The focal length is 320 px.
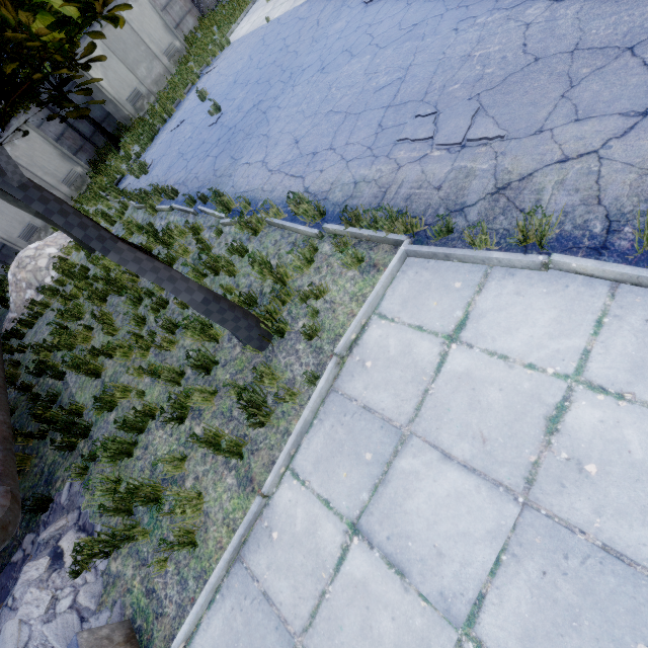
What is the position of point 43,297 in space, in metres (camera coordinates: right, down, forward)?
(-10.70, -1.02, 12.34)

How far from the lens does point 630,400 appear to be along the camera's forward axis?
2342 millimetres

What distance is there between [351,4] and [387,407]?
11.0 metres

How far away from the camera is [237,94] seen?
420 inches

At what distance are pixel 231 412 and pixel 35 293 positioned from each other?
13609mm

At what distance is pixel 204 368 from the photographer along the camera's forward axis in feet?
16.0

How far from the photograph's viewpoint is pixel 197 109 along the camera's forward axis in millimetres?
12500

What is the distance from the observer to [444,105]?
4875mm

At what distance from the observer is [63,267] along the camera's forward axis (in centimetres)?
1165

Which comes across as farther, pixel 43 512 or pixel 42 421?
pixel 42 421

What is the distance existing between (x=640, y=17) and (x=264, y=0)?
673 inches

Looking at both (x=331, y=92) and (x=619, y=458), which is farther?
(x=331, y=92)

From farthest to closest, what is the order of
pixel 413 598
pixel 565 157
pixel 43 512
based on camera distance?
1. pixel 43 512
2. pixel 565 157
3. pixel 413 598

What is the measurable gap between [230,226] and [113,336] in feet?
12.3

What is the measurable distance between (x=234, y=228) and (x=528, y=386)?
19.3 feet

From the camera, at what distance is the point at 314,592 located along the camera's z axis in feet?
9.44

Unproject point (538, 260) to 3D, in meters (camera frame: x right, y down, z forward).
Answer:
(1.97, -0.58, 2.98)

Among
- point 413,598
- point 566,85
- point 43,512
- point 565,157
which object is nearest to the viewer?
point 413,598

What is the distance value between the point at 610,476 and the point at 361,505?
1.89m

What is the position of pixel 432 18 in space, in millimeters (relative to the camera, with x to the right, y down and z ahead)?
(2081, -5837, 6195)

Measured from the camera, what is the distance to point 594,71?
3.74 meters

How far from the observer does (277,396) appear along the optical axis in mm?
4094
